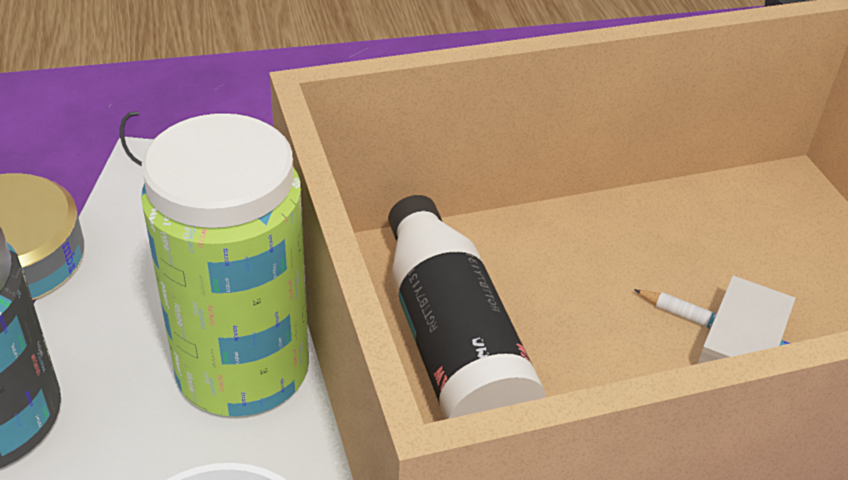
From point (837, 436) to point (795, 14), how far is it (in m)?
0.28

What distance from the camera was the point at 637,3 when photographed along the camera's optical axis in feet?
7.16

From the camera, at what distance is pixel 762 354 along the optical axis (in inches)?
17.08

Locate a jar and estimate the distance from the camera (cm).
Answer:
(228,261), 46.3 cm

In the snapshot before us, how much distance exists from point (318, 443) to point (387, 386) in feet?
0.45

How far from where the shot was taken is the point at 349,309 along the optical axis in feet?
1.45

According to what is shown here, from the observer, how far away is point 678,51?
24.62 inches

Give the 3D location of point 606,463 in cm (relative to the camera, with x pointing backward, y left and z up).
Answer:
(-43.4, -7.6, -9.3)

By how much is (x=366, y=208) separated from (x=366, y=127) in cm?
6.2

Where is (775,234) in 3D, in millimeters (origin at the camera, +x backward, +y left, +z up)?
(-664, -224, 4)

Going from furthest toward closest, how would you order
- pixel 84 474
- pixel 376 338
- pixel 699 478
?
pixel 84 474, pixel 699 478, pixel 376 338

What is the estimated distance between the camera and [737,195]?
2.264 feet

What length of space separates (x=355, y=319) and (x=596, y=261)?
242 mm

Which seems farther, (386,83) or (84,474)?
(386,83)

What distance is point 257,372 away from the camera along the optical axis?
0.52 metres

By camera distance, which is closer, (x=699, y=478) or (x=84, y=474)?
(x=699, y=478)

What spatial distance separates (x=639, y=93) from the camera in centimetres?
63.9

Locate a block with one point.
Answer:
[747,321]

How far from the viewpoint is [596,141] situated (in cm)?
65.6
